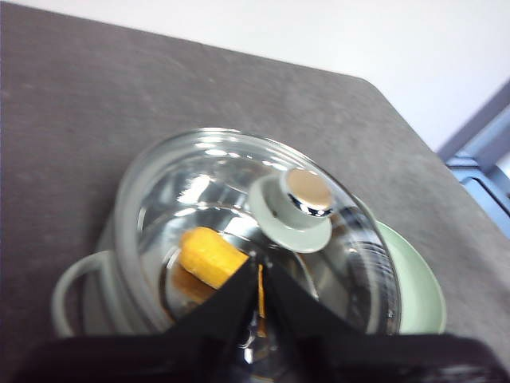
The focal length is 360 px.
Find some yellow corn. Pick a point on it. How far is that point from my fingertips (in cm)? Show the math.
Where the fingertips would meet: pixel (260, 265), depth: about 13.3 cm
Yellow corn: pixel (208, 255), depth: about 30.6 cm
Forward = object depth - fingertip depth = 30.6 - 13.3 = 17.3 cm
Right of the fingertips: about -4.4 cm
Down from the fingertips: about 2.7 cm
Total distance = sqrt(forward^2 + right^2 + down^2) = sqrt(17.3^2 + (-4.4)^2 + 2.7^2) = 18.1 cm
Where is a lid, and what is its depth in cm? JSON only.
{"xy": [268, 195], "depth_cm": 26.3}
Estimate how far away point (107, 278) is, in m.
0.232
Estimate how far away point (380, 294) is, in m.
0.310
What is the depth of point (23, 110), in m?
0.447
